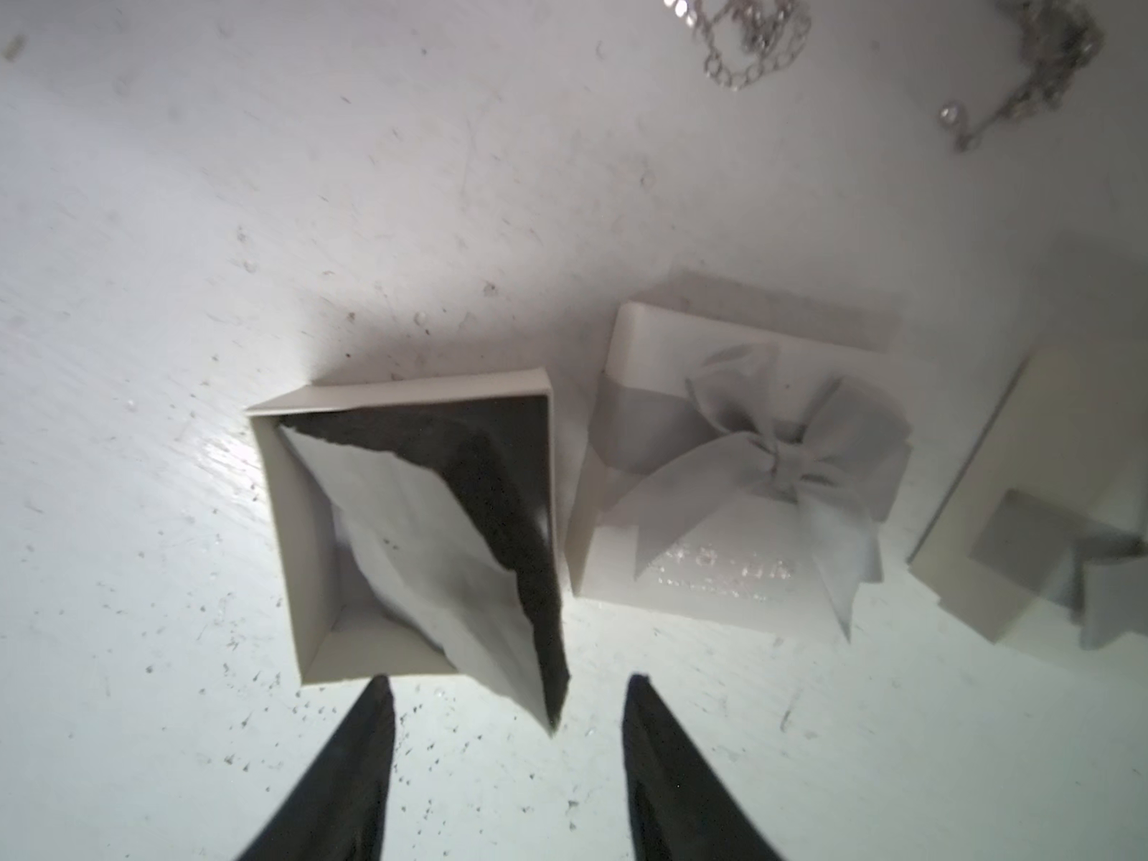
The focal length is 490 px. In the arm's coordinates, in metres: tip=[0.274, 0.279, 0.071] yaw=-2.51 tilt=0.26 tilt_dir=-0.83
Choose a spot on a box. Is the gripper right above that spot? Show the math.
Box: at (351, 641)
Spot straight below the gripper: (516, 553)
Gap right in the image ≈ -0.046 m
Gap up in the image ≈ -0.016 m
Image right, in the arm's axes = (cos(yaw), sin(yaw)) = (cos(-2.51), sin(-2.51)) = (-0.807, -0.590)
Image up, in the arm's axes = (-sin(yaw), cos(yaw)) = (0.590, -0.807)
Move = gap right × image right + gap up × image up = -0.046 × (-0.807, -0.590) + (-0.016) × (0.590, -0.807) = (0.028, 0.040) m
Goal = tip + move = (0.274, 0.279) + (0.028, 0.040) = (0.302, 0.319) m
Length of the move = √(0.028² + 0.040²) = 0.049 m
Lined up (within 0.02 m)? 0.049 ≥ 0.02, so no
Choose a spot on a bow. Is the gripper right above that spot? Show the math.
Bow: at (835, 471)
Spot straight below the gripper: (516, 553)
Gap right in the image ≈ 0.077 m
Gap up in the image ≈ 0.036 m
Image right, in the arm's axes = (cos(yaw), sin(yaw)) = (cos(-2.51), sin(-2.51)) = (-0.807, -0.590)
Image up, in the arm's axes = (-sin(yaw), cos(yaw)) = (0.590, -0.807)
Move = gap right × image right + gap up × image up = 0.077 × (-0.807, -0.590) + 0.036 × (0.590, -0.807) = (-0.041, -0.074) m
Goal = tip + move = (0.274, 0.279) + (-0.041, -0.074) = (0.233, 0.205) m
Length of the move = √((-0.041)² + (-0.074)²) = 0.085 m
Lined up (within 0.02 m)? 0.085 ≥ 0.02, so no
